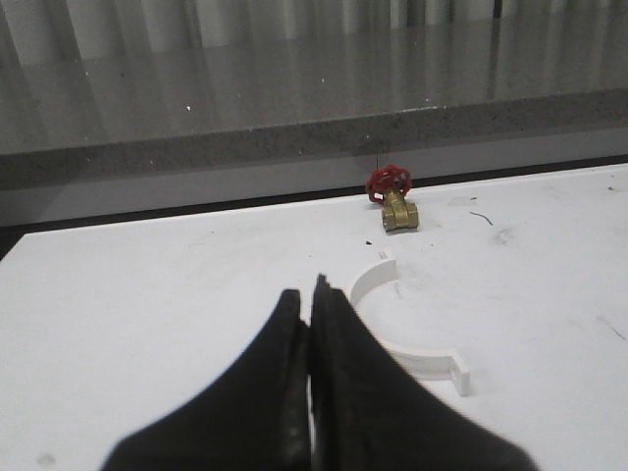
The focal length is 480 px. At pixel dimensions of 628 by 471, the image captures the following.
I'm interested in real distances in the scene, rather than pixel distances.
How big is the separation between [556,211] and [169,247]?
16.09 inches

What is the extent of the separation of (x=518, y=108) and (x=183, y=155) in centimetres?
38.4

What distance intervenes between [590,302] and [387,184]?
0.753ft

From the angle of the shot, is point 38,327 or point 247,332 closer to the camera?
point 247,332

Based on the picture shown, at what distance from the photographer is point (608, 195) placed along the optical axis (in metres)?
0.528

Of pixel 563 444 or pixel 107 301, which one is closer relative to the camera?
pixel 563 444

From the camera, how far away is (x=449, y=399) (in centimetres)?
30.6

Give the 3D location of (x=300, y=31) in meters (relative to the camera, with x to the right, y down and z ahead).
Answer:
(-0.032, -0.413, 1.097)

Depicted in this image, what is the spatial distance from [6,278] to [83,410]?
229 mm

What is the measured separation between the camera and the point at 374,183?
53.4cm

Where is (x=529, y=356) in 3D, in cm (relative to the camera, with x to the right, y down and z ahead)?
(14.7, 9.8, 33.2)

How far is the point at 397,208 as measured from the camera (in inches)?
19.41

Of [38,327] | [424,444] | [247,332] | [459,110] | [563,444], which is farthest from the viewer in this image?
[459,110]

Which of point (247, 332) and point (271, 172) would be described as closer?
point (247, 332)

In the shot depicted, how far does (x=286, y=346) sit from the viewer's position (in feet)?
0.302

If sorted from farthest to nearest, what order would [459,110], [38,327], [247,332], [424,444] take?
[459,110] > [38,327] > [247,332] > [424,444]

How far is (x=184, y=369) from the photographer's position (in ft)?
1.148

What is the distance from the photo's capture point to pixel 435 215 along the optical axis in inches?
20.60

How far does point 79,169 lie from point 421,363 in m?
0.429

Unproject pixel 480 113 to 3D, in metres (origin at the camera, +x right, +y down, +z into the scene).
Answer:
(0.188, -0.114, 0.548)

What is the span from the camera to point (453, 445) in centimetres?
6.1

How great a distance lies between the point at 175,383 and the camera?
1.112ft

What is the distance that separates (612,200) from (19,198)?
65.8 centimetres
